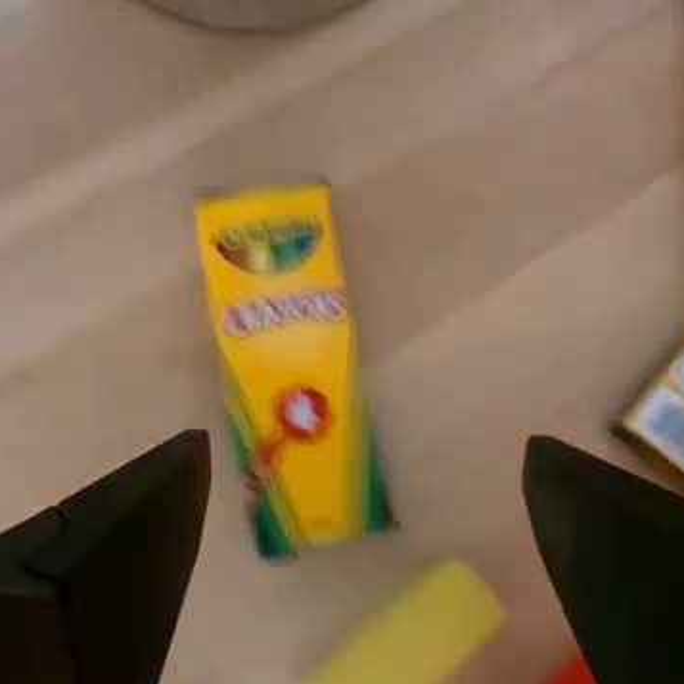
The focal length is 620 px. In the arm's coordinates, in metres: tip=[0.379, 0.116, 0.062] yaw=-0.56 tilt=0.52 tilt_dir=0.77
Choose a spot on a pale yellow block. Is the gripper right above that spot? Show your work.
Pale yellow block: at (407, 623)
Going straight down, the gripper lands at: (316, 456)
Error right in the image ≈ 0.026 m
Error up in the image ≈ -0.046 m
Image right, in the arm's axes = (cos(yaw), sin(yaw)) = (cos(-0.56), sin(-0.56)) = (0.847, -0.531)
Image up, in the arm's axes = (-sin(yaw), cos(yaw)) = (0.531, 0.847)
Move = error right × image right + error up × image up = 0.026 × (0.847, -0.531) + (-0.046) × (0.531, 0.847) = (-0.002, -0.053) m
Target = tip + move = (0.379, 0.116) + (-0.002, -0.053) = (0.377, 0.063) m
Length of the move = √((-0.002)² + (-0.053)²) = 0.053 m
Lined up (within 0.02 m)? 0.053 ≥ 0.02, so no
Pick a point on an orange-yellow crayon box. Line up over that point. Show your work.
Orange-yellow crayon box: at (292, 391)
Going straight down, the gripper lands at: (316, 456)
Error right in the image ≈ -0.007 m
Error up in the image ≈ 0.017 m
Image right, in the arm's axes = (cos(yaw), sin(yaw)) = (cos(-0.56), sin(-0.56)) = (0.847, -0.531)
Image up, in the arm's axes = (-sin(yaw), cos(yaw)) = (0.531, 0.847)
Move = error right × image right + error up × image up = -0.007 × (0.847, -0.531) + 0.017 × (0.531, 0.847) = (0.003, 0.018) m
Target = tip + move = (0.379, 0.116) + (0.003, 0.018) = (0.382, 0.134) m
Length of the move = √(0.003² + 0.018²) = 0.018 m
Lined up to begin with (within 0.02 m)? 0.018 < 0.02, so yes
